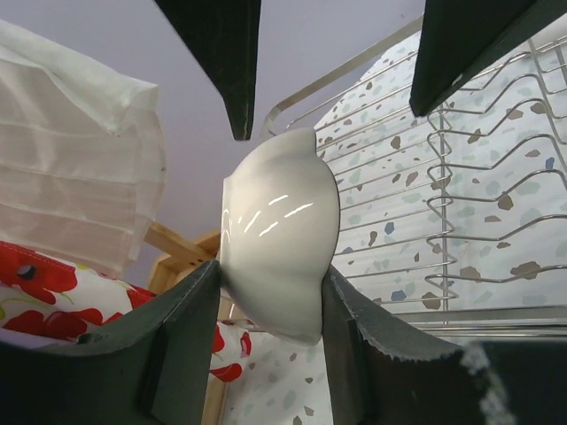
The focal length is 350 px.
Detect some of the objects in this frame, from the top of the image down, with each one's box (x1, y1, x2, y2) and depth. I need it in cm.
1. metal wire dish rack: [263, 19, 567, 340]; 33.1 cm
2. white pleated face mask: [0, 20, 166, 276]; 32.2 cm
3. red floral cloth: [0, 242, 252, 382]; 23.0 cm

